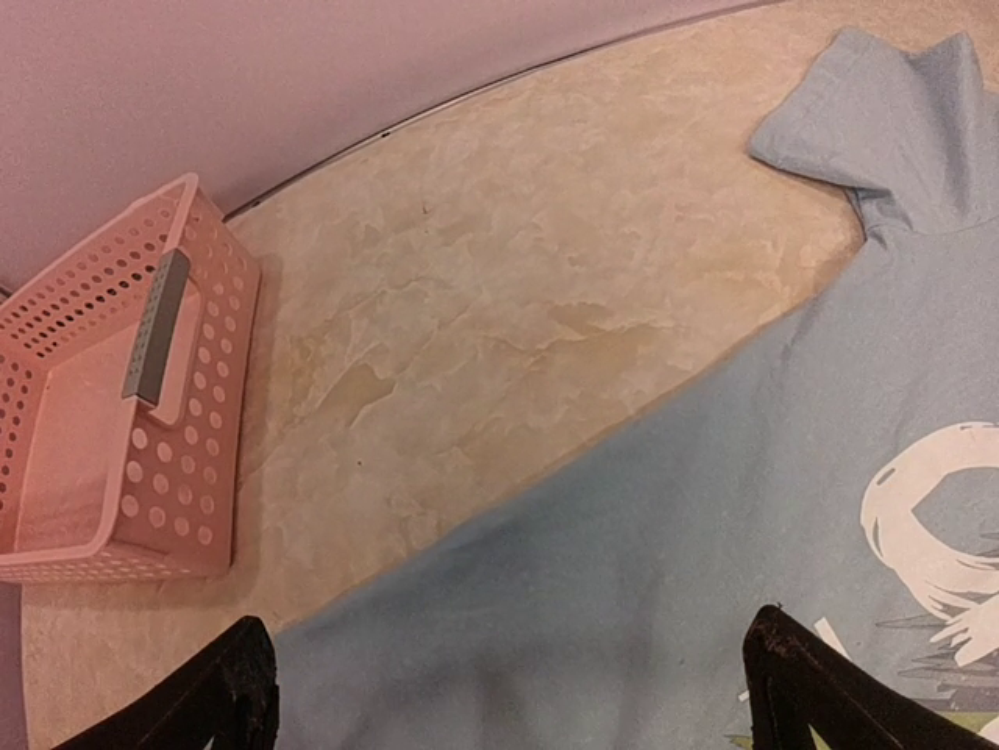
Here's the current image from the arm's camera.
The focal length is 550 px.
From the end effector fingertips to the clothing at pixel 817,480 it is 14.0 cm.
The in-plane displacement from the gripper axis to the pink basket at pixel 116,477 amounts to 14.6 cm left and 2.3 cm down.
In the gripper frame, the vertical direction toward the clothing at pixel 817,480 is down.
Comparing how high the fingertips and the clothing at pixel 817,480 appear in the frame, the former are lower.
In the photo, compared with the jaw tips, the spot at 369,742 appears lower.
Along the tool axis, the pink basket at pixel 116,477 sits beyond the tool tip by 7.6 cm.
